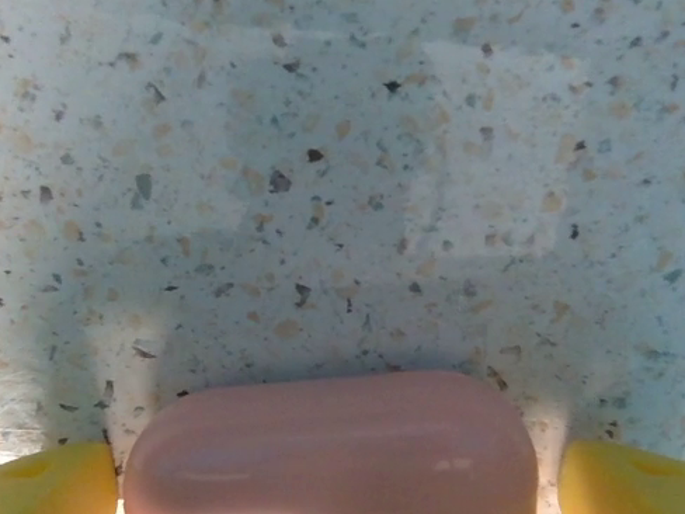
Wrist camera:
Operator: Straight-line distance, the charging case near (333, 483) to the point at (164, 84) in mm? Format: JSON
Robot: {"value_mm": 59}
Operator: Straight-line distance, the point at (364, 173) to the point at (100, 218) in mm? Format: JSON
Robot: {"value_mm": 40}
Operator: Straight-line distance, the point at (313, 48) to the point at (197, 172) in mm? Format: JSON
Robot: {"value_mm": 24}
